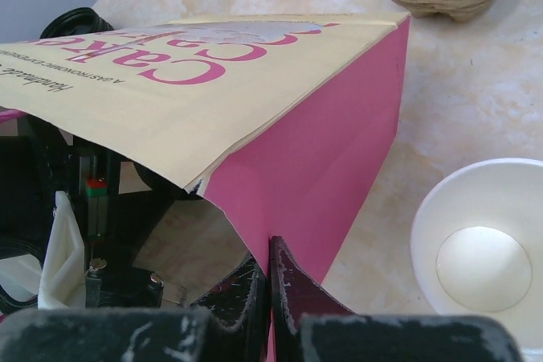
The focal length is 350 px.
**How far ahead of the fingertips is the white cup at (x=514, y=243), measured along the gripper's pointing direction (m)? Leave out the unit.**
0.05

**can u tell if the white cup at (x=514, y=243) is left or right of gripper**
right

